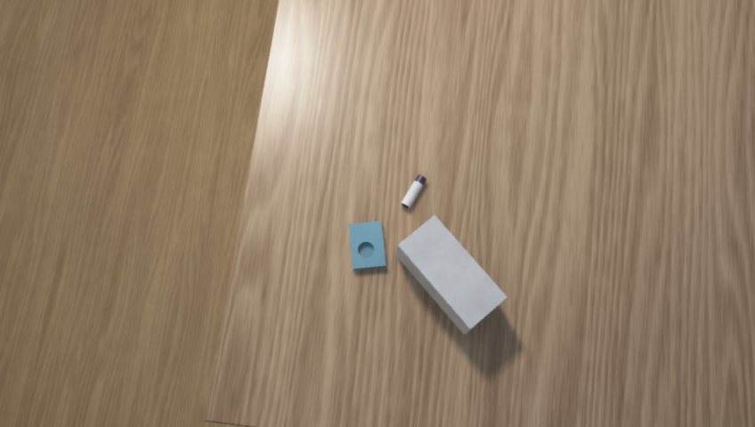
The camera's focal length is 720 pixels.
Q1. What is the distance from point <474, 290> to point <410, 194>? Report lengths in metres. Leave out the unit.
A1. 0.176

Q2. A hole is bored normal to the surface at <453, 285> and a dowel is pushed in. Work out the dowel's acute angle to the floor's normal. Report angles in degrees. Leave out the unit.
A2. 0

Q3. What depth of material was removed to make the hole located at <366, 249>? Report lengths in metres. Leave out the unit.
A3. 0.008

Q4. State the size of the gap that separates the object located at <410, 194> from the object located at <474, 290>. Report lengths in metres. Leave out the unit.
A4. 0.040

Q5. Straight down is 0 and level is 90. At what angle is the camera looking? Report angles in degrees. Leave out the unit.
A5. 15

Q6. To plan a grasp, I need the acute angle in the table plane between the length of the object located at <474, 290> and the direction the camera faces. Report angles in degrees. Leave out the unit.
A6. 39

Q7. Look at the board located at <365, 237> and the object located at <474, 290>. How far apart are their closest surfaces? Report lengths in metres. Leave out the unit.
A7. 0.016

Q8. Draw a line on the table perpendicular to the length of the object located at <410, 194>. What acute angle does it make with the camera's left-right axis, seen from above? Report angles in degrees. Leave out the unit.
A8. 32

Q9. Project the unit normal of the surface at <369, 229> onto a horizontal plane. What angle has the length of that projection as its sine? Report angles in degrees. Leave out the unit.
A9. 0

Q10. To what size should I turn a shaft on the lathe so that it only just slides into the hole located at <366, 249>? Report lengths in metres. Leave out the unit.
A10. 0.023

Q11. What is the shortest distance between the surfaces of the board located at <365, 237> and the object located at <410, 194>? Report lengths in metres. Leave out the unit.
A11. 0.039

